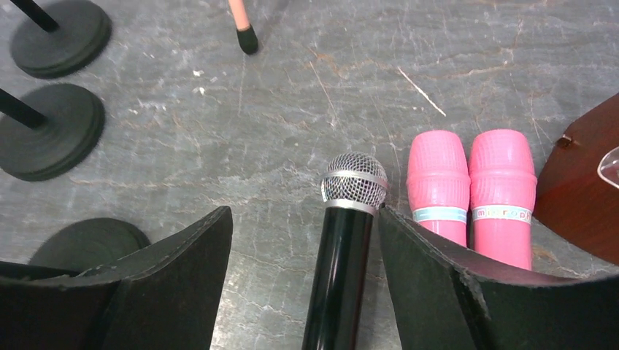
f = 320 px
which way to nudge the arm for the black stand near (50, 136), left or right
Left.
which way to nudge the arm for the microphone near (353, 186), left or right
Right.
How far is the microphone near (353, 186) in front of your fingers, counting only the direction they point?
Around 4.4 centimeters.
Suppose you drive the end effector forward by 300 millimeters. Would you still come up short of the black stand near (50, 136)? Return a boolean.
False
